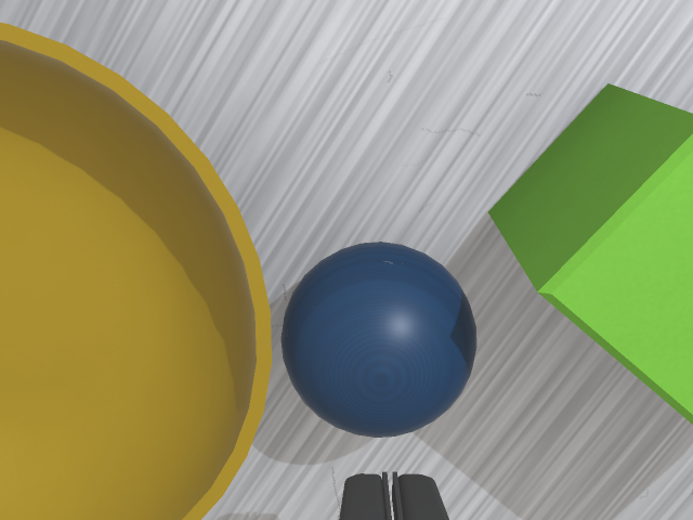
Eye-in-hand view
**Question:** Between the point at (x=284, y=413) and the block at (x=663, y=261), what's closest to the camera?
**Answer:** Pretty sure it's the block at (x=663, y=261).

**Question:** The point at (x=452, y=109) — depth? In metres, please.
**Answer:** 0.189 m from the camera.

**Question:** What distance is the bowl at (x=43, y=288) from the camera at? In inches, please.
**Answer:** The bowl at (x=43, y=288) sits about 7.7 in away.

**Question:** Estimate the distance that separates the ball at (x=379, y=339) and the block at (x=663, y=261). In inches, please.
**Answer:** Just about 2.0 in.

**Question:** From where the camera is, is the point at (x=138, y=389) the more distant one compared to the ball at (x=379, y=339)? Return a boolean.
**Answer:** True

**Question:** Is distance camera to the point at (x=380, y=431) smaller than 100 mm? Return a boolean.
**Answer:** False

